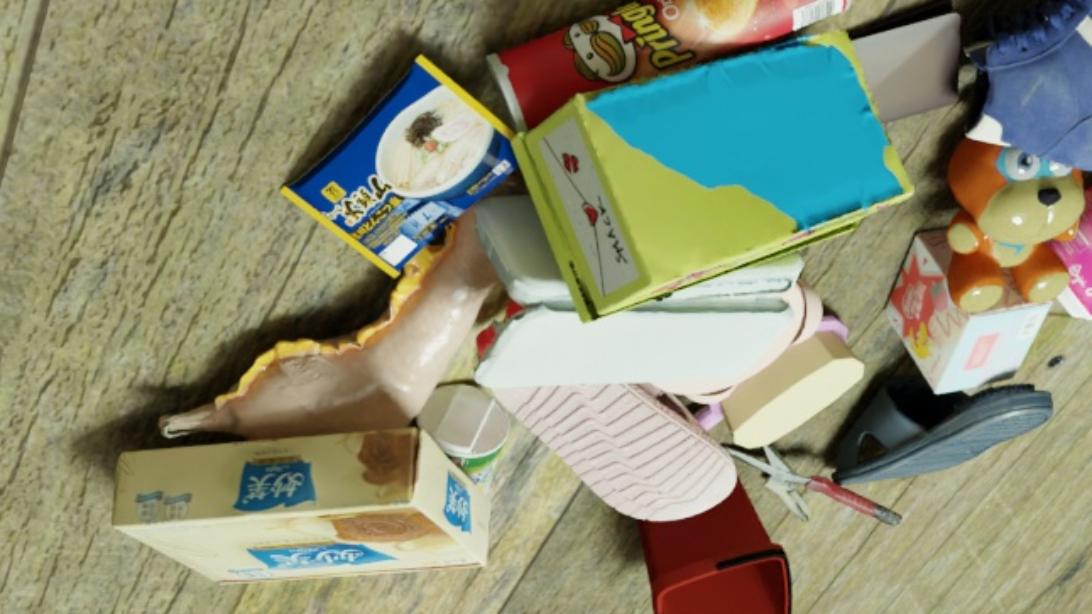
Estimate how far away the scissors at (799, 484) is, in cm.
139.2
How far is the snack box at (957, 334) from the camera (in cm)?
123.2
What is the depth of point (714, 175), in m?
0.887
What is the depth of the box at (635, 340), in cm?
98.8
